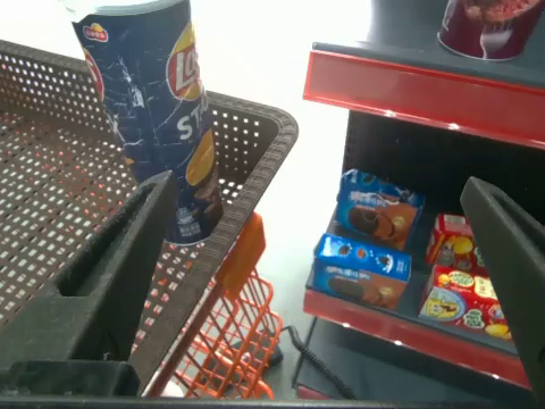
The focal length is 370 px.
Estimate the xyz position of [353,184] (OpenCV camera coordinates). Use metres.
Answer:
(0.128, -0.031, 0.577)

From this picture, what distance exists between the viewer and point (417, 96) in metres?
0.258

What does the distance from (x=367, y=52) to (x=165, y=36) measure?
145mm

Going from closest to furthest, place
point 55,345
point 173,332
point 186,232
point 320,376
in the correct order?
point 55,345 → point 173,332 → point 186,232 → point 320,376

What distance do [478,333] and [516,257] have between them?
481 mm

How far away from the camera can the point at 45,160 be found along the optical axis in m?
0.379

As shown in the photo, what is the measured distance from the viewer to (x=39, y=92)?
0.402 metres

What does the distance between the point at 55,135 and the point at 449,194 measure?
1.841 ft

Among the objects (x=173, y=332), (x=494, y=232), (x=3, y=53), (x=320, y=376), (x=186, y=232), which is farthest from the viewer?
(x=320, y=376)

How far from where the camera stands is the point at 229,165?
0.345m

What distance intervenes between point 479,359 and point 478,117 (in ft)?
1.292

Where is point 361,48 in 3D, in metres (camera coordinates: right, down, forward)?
(0.065, -0.113, 0.266)

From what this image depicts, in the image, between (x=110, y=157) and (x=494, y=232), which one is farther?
(x=110, y=157)

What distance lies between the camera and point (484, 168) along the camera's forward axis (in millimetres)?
558

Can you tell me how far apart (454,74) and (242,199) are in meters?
0.168

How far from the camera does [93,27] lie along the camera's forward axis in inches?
7.12

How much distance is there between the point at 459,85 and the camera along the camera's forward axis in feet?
0.807

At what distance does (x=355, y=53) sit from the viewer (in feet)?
0.879

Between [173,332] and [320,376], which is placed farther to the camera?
[320,376]

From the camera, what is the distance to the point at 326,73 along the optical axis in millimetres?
276

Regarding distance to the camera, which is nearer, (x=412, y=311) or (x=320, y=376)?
(x=412, y=311)

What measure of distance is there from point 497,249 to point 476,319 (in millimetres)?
444

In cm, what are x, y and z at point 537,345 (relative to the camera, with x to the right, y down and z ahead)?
(6.4, 3.4, 8.5)
